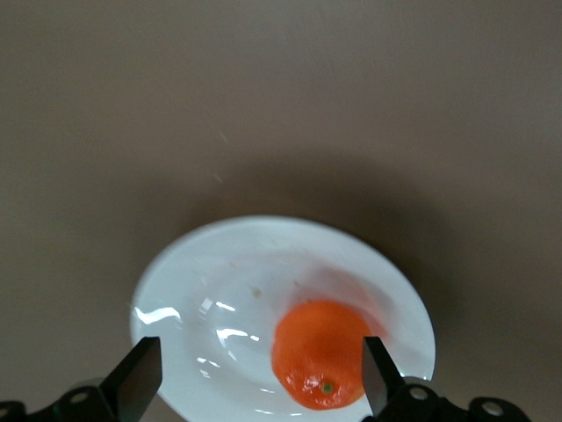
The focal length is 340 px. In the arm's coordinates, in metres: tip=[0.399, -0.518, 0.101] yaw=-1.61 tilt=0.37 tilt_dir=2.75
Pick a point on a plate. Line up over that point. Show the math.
Plate: pixel (215, 294)
Spot straight below the gripper: (284, 252)
Gap right in the picture ≈ -0.057 m
Gap up in the picture ≈ -0.045 m
Picture right, in the arm's axes = (cos(yaw), sin(yaw)) = (cos(-1.61), sin(-1.61)) = (-0.039, -0.999)
Picture up, in the arm's axes = (-sin(yaw), cos(yaw)) = (0.999, -0.039)
Move = gap right × picture right + gap up × picture up = -0.057 × (-0.039, -0.999) + (-0.045) × (0.999, -0.039) = (-0.043, 0.059) m
Goal = tip + move = (0.399, -0.518) + (-0.043, 0.059) = (0.356, -0.459) m
Length of the move = √((-0.043)² + 0.059²) = 0.073 m
Lined up before the move (within 0.02 m)? 0.073 ≥ 0.02, so no
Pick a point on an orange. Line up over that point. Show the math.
Orange: pixel (317, 349)
Spot straight below the gripper: (284, 252)
Gap right in the picture ≈ 0.026 m
Gap up in the picture ≈ -0.055 m
Picture right, in the arm's axes = (cos(yaw), sin(yaw)) = (cos(-1.61), sin(-1.61)) = (-0.039, -0.999)
Picture up, in the arm's axes = (-sin(yaw), cos(yaw)) = (0.999, -0.039)
Move = gap right × picture right + gap up × picture up = 0.026 × (-0.039, -0.999) + (-0.055) × (0.999, -0.039) = (-0.056, -0.024) m
Goal = tip + move = (0.399, -0.518) + (-0.056, -0.024) = (0.343, -0.542) m
Length of the move = √((-0.056)² + (-0.024)²) = 0.061 m
Lined up before the move (within 0.02 m)? 0.061 ≥ 0.02, so no
